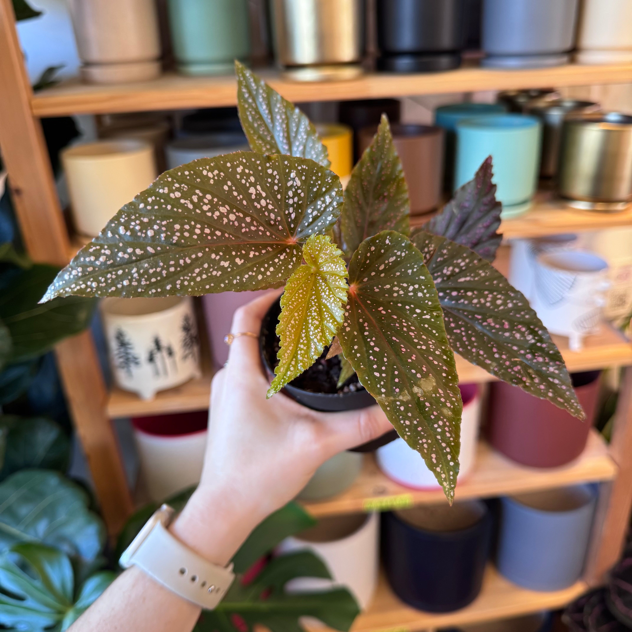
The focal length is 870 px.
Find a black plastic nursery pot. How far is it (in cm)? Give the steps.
Pixel: (318, 381)
Opposite edges: (261, 330), (387, 443)
Span in the image = √((387 − 261)² + (443 − 330)²) = 169 px
True span ≈ 10.6 cm
Depth = focal length × true span / span in the image = 870 × 10.6 / 169 = 54.6 cm
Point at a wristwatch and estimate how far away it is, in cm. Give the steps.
Pixel: (177, 563)
Opposite edges: (136, 535), (222, 596)
Span in the image = √((222 − 136)² + (596 − 535)²) = 105 px
True span ≈ 6.8 cm
Depth = focal length × true span / span in the image = 870 × 6.8 / 105 = 56.3 cm
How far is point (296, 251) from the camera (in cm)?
47.3
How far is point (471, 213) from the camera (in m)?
0.532
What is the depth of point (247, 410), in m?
0.564
